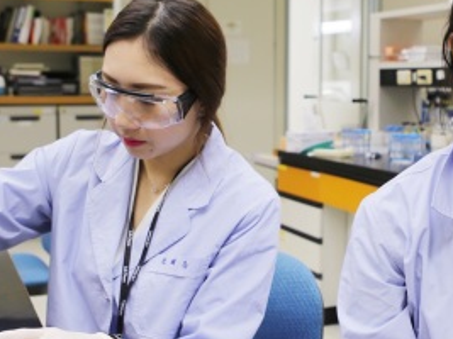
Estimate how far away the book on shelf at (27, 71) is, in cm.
555.5
